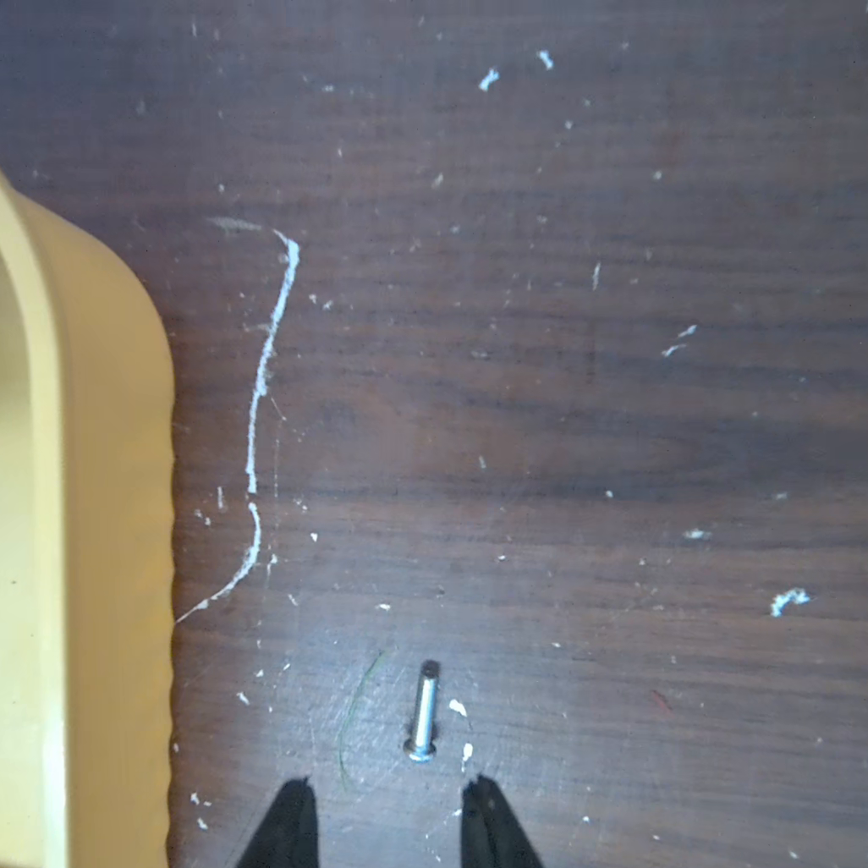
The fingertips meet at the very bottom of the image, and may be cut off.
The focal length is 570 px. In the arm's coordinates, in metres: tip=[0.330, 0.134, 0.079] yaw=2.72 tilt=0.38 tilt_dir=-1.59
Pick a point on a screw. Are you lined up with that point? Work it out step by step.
Screw: pixel (420, 749)
Spot straight below the gripper: (418, 653)
Offset right in the picture ≈ 0.001 m
Offset up in the picture ≈ -0.027 m
Picture right, in the arm's axes = (cos(yaw), sin(yaw)) = (cos(2.72), sin(2.72)) = (-0.912, 0.409)
Picture up, in the arm's axes = (-sin(yaw), cos(yaw)) = (-0.409, -0.912)
Move = offset right × picture right + offset up × picture up = 0.001 × (-0.912, 0.409) + (-0.027) × (-0.409, -0.912) = (0.010, 0.025) m
Goal = tip + move = (0.330, 0.134) + (0.010, 0.025) = (0.340, 0.159) m
Distance to move = √(0.010² + 0.025²) = 0.027 m
Lined up (within 0.02 m)? 0.027 ≥ 0.02, so no
